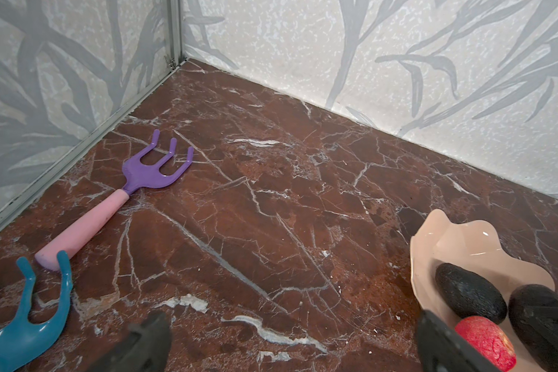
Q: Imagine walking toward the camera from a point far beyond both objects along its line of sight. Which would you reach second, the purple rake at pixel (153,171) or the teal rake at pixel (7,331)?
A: the teal rake
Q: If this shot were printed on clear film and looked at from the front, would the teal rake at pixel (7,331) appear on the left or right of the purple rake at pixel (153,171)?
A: left
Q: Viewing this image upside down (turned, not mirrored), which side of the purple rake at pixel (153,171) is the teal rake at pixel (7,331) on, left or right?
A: right
